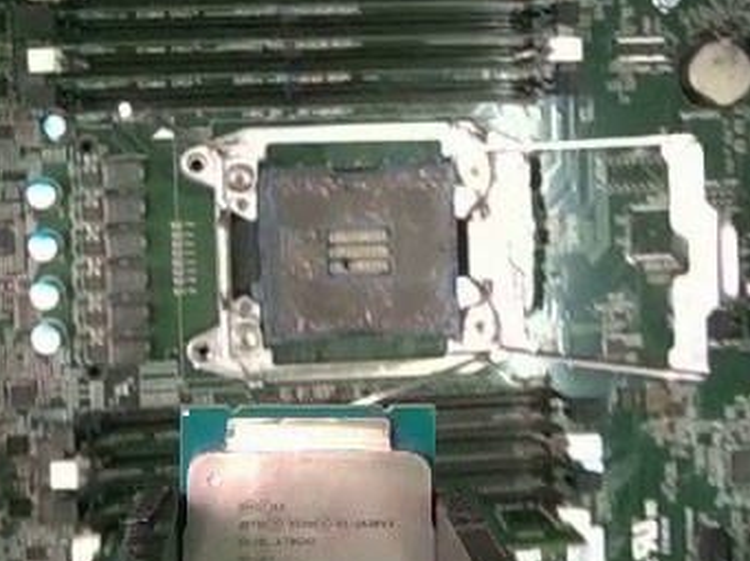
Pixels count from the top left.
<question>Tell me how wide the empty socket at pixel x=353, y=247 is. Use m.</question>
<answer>roughly 0.059 m</answer>
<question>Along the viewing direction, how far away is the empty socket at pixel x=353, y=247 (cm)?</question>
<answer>roughly 25.9 cm</answer>
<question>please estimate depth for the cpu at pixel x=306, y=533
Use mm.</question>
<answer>roughly 149 mm</answer>
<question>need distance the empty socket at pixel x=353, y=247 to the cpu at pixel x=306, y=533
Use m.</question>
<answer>roughly 0.119 m</answer>
